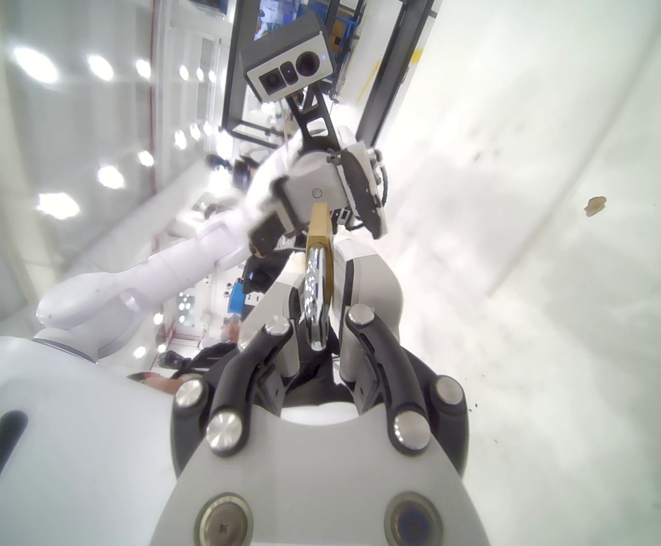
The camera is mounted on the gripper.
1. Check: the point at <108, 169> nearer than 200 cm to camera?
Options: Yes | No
No
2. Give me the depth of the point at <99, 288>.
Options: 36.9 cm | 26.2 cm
36.9 cm
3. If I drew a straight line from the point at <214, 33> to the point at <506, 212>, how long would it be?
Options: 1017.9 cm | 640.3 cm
640.3 cm
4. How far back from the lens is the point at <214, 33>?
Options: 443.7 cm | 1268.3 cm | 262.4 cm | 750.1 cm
443.7 cm
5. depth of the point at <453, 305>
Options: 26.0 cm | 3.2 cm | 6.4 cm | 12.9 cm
26.0 cm
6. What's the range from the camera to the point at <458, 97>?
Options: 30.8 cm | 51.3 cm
30.8 cm
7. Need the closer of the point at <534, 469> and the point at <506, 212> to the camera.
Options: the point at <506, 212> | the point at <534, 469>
the point at <534, 469>
